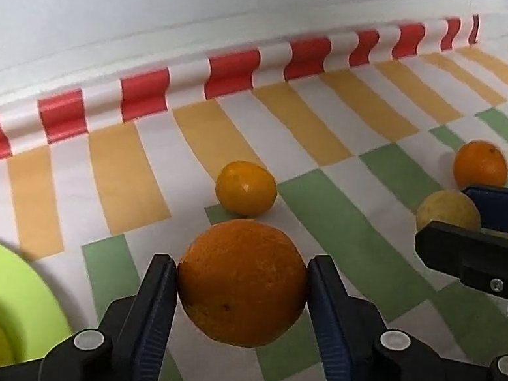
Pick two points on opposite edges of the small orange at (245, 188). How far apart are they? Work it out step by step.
Physical size ≈ 3.5 cm
Edge pixels: (216, 179), (275, 198)
Size in pixels = √((275 − 216)² + (198 − 179)²) = 62 px
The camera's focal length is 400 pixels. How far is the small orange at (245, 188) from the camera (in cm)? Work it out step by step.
Distance from the camera = focal length × physical size / size in pixels = 400 × 3.5 / 62 = 22.6 cm
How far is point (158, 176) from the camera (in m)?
0.260
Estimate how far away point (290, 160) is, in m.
0.273
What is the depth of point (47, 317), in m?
0.163
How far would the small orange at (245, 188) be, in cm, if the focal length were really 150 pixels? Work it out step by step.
Distance from the camera = focal length × physical size / size in pixels = 150 × 3.5 / 62 = 8.5 cm
